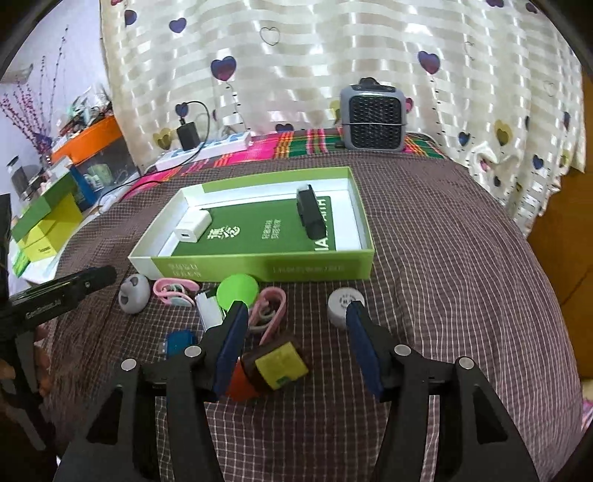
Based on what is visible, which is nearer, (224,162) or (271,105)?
(224,162)

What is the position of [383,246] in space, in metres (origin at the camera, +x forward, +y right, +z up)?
(0.208, 0.085, 0.002)

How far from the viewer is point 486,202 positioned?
0.241 metres

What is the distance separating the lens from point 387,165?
13.22 inches

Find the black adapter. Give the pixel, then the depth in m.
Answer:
(310, 211), 0.221 m

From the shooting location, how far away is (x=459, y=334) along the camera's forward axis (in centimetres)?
13.4

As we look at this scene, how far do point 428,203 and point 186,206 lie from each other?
339 mm

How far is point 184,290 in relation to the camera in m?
0.189

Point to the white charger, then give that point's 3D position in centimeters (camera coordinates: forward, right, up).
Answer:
(193, 228), at (23.9, -11.5, 2.2)

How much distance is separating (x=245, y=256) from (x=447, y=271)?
180 mm

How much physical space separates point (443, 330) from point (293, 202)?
21.8cm

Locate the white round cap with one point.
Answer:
[343, 305]

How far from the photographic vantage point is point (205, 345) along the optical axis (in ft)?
0.257

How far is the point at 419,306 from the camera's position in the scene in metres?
0.156

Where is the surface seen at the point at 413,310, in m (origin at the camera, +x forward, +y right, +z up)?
(0.154, 0.090, -0.047)

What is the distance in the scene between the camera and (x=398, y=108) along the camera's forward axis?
30.0 centimetres

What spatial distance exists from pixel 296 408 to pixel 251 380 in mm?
37

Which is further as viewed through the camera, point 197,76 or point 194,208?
point 197,76

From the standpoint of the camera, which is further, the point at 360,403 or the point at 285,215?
the point at 285,215

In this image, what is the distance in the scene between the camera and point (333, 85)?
425 millimetres
